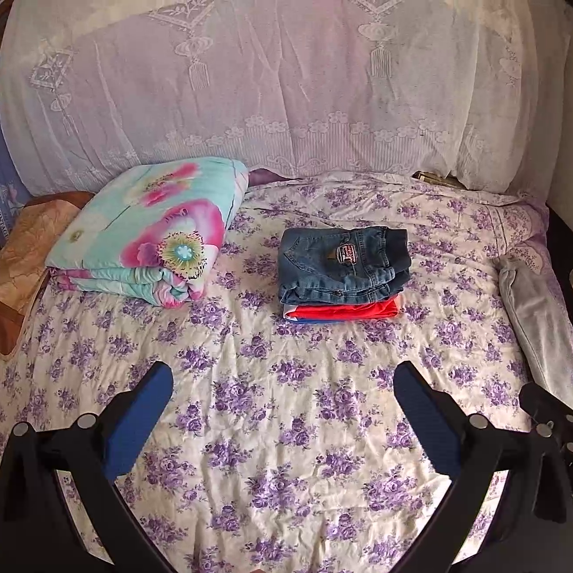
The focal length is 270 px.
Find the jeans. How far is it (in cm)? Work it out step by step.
Position in the image: (324, 265)
Edge pixels: (278, 266), (410, 265)
Span in pixels = √((410 - 278)² + (266 - 265)²) = 132 px
Actual span ≈ 22.2 cm
Depth = focal length × actual span / span in pixels = 270 × 22.2 / 132 = 45.4 cm
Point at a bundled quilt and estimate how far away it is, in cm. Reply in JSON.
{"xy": [148, 237], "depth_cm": 45.1}
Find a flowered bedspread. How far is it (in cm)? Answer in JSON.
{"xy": [283, 456], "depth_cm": 32.2}
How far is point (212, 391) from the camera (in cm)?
38.0
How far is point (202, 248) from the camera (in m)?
0.47
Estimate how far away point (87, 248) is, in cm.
45.9
